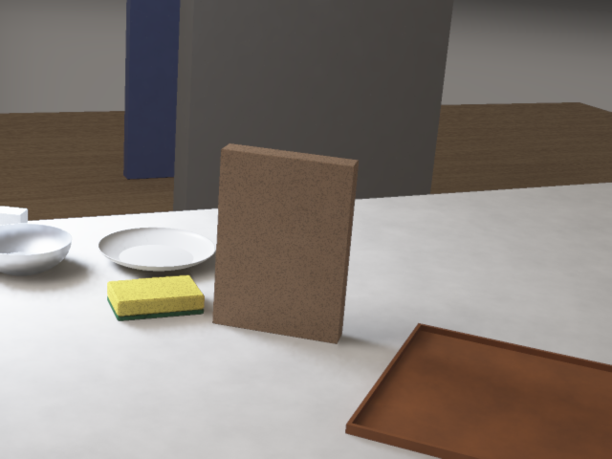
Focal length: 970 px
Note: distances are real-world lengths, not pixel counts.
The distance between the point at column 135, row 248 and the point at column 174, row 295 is 223 millimetres.
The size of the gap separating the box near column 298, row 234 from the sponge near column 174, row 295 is 18 millimetres.
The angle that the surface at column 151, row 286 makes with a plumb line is 90°.
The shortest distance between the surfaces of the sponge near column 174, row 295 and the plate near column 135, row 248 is 46 millimetres.
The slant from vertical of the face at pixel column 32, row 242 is 41°.
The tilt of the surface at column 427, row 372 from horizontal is 0°.
